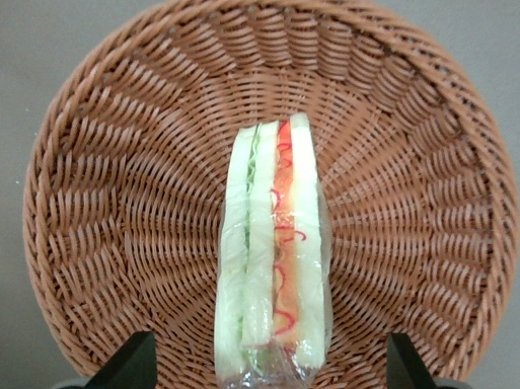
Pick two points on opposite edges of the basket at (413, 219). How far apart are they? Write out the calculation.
Real span ≈ 29.0 cm
Edges: (23, 215), (518, 215)
Span in the image = 518 − 23 = 495 px
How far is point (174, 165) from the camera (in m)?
0.27
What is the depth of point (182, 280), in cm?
28.0
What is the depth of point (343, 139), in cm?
26.0
